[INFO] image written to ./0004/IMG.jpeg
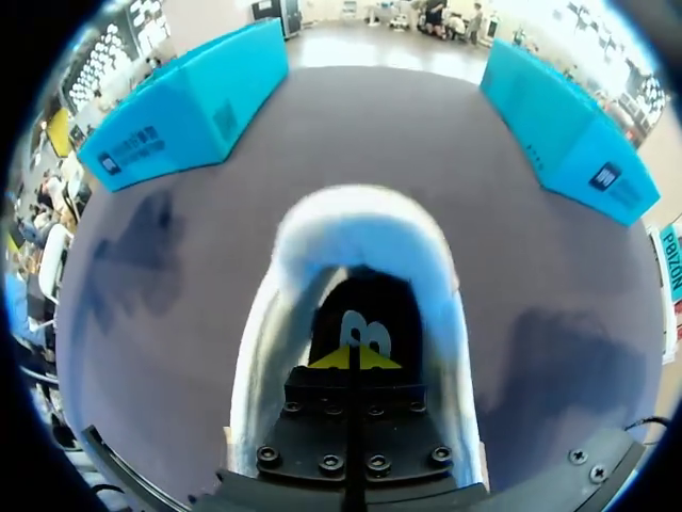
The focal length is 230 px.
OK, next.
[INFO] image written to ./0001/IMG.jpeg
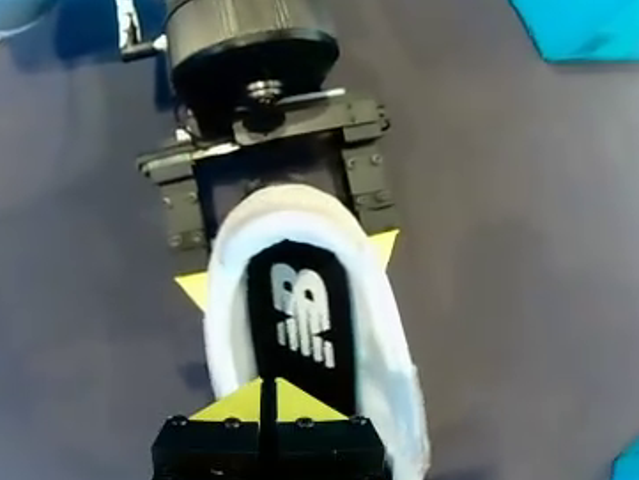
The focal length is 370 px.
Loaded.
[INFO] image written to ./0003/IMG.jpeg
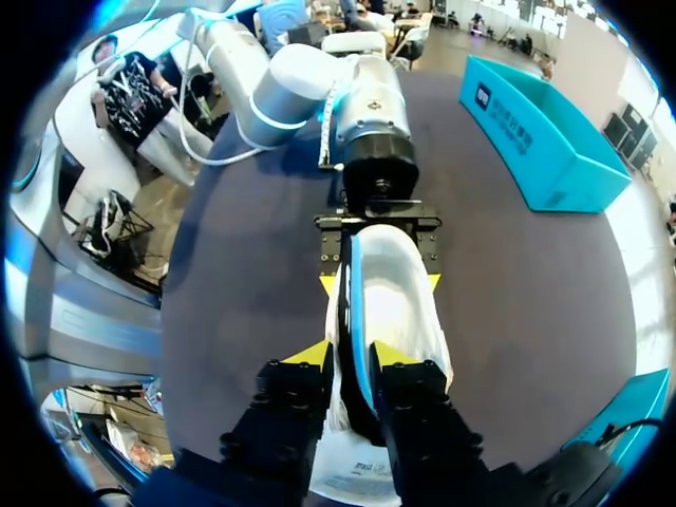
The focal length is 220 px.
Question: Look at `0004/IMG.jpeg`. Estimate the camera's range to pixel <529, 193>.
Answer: Approximately 20.4 cm.

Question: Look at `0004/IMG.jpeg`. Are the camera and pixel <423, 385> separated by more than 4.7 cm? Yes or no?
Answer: Yes.

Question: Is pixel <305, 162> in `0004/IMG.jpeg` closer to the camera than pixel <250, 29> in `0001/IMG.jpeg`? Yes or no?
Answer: No.

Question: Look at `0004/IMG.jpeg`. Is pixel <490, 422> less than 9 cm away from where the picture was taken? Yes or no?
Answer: No.

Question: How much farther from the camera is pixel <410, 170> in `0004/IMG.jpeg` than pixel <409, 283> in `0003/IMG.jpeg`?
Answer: 5.4 cm.

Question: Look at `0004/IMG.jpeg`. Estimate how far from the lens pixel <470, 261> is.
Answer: Approximately 17.2 cm.

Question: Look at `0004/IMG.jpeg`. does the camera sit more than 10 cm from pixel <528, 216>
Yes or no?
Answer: Yes.

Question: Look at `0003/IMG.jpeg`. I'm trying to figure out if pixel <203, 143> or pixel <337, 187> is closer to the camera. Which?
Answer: Pixel <337, 187>.

